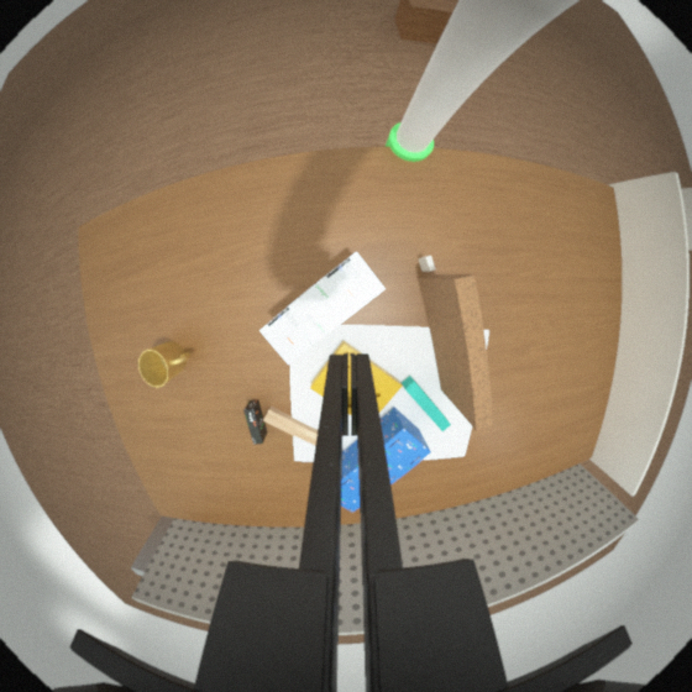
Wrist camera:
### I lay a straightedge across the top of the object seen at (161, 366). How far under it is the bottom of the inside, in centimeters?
~7.9 cm

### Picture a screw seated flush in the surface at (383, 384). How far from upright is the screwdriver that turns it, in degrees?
~0 degrees

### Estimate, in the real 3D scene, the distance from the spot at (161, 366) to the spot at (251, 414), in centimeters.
~24.5 cm

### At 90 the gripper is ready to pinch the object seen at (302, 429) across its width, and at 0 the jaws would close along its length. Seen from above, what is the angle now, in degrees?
~31 degrees

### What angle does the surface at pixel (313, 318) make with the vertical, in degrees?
~90 degrees

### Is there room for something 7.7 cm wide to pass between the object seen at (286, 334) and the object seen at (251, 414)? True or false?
true

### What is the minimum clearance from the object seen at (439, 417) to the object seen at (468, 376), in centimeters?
~2.9 cm

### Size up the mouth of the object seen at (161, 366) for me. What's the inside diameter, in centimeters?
~7.5 cm

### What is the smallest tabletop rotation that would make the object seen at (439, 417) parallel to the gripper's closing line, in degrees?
~49 degrees

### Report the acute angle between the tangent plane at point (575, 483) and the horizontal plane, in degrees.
~90 degrees

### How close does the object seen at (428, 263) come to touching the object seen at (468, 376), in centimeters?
~1.0 cm

